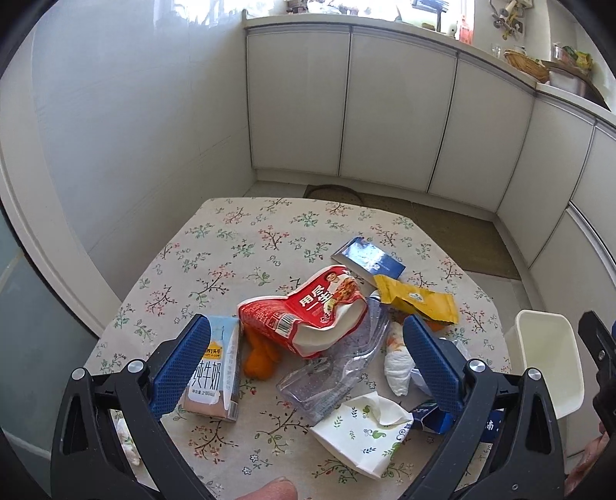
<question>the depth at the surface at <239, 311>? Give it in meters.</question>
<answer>0.253 m</answer>
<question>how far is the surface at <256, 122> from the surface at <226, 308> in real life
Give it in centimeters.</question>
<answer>86.7 cm</answer>
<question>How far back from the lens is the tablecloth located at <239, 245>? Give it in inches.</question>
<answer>15.5 in</answer>
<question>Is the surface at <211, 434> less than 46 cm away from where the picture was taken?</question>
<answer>yes</answer>
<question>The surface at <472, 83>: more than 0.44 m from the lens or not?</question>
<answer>yes</answer>
